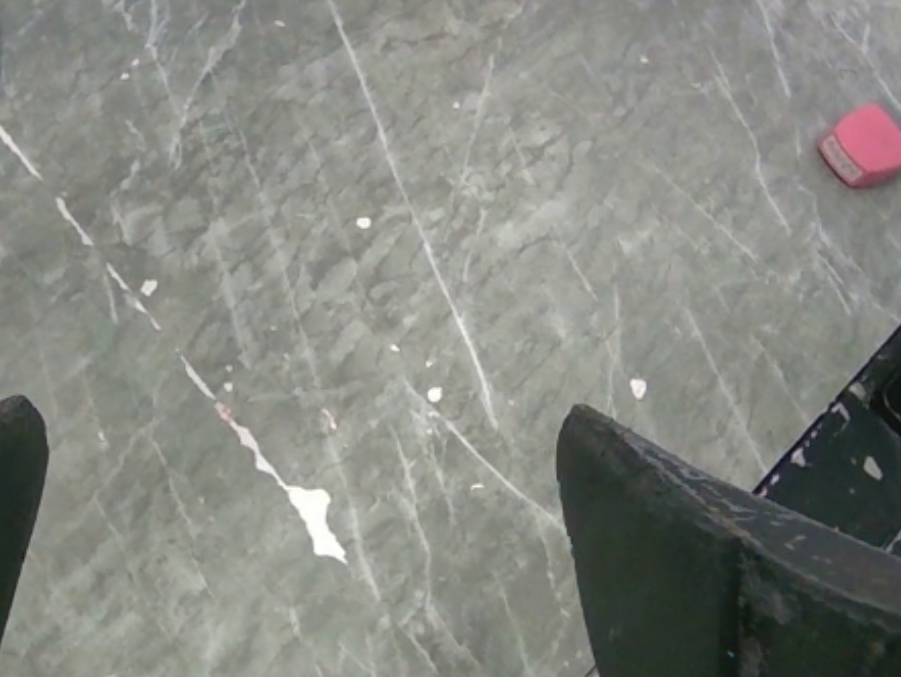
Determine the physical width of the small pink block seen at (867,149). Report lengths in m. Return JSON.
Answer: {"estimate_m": 0.047}
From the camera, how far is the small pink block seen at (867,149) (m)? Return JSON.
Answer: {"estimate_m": 0.516}
